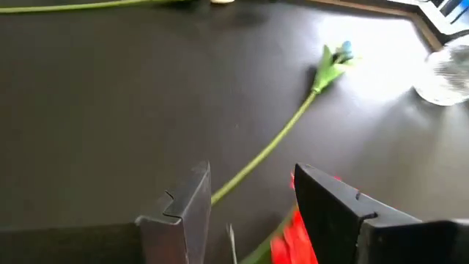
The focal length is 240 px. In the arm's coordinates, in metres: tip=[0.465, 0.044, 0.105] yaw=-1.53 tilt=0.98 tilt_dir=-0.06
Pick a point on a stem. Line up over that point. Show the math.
Stem: at (235, 180)
Where the gripper would land: (233, 228)
Error right in the picture ≈ 0.002 m
Error up in the picture ≈ 0.041 m
Picture right, in the arm's axes = (cos(yaw), sin(yaw)) = (cos(-1.53), sin(-1.53)) = (0.041, -0.999)
Picture up, in the arm's axes = (-sin(yaw), cos(yaw)) = (0.999, 0.041)
Move = error right · picture right + error up · picture up = 0.002 · (0.041, -0.999) + 0.041 · (0.999, 0.041) = (0.041, 0.000) m
New position = tip + move = (0.465, 0.044) + (0.041, 0.000) = (0.506, 0.044) m
Distance to move = √(0.041² + 0.000²) = 0.041 m
Lined up already (within 0.02 m)? 0.041 ≥ 0.02, so no
